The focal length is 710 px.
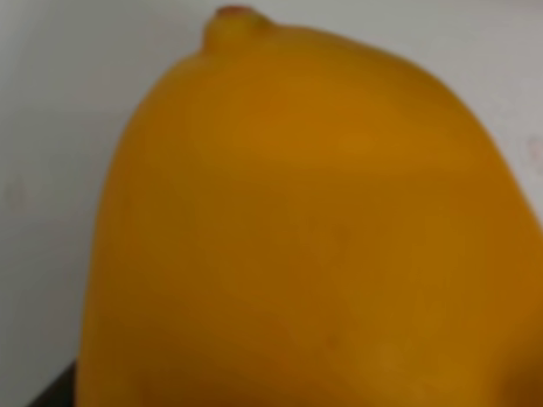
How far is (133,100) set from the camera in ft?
0.541

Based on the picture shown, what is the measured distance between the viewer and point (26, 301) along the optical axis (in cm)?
16.3

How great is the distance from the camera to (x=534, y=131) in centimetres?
16.4

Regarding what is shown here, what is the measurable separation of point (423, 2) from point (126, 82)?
7.1cm

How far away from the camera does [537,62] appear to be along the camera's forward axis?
0.165 metres

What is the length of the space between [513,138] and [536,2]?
1.27 inches

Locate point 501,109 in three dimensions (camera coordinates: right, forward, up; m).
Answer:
(0.053, 0.164, 0.022)

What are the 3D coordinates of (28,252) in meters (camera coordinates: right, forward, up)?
(-0.055, 0.164, -0.011)

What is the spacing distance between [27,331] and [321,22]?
0.098 m

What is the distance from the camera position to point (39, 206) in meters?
0.164

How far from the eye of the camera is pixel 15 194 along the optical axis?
16.4 centimetres

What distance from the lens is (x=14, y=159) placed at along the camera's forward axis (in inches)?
6.48

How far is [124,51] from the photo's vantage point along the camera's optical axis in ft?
0.542

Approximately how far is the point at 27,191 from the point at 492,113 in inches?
4.27

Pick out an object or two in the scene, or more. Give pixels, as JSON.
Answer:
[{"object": "mango", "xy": [324, 255]}]
